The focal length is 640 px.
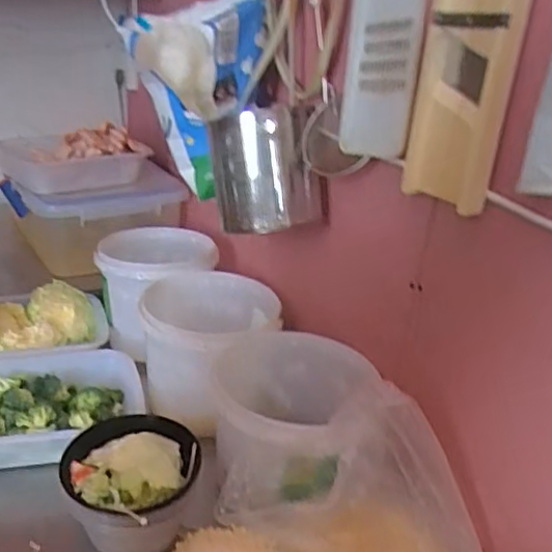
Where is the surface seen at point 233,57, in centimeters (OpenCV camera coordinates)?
(-6.0, -30.1, 89.8)

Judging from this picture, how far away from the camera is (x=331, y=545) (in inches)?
25.39

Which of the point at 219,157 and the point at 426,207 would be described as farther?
the point at 219,157

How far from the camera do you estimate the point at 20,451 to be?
83.3 cm

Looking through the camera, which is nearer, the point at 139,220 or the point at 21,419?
the point at 21,419

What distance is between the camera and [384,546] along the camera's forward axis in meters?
0.67

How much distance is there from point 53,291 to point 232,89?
20.67 inches

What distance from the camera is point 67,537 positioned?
92.5 centimetres

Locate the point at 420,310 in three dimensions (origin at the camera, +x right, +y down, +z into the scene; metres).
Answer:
(0.170, 0.042, 0.794)

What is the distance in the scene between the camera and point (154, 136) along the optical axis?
186.2cm

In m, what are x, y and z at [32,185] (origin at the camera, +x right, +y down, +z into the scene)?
(-0.509, -0.191, 1.302)

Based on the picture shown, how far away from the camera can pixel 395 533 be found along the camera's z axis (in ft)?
2.21

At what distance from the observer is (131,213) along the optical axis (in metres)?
1.32

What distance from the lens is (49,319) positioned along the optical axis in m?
1.15

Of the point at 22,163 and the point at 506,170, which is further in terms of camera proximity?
the point at 22,163

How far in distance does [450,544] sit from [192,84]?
2.284 ft

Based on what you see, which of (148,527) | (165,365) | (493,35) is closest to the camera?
(493,35)

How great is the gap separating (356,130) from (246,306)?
1.255 feet

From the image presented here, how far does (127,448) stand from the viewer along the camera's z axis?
28.90 inches

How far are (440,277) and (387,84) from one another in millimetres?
219

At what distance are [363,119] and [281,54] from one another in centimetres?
19.7

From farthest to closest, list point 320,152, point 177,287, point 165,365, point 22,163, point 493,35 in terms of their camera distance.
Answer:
point 22,163
point 177,287
point 165,365
point 320,152
point 493,35

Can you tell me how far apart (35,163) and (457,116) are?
0.91 meters
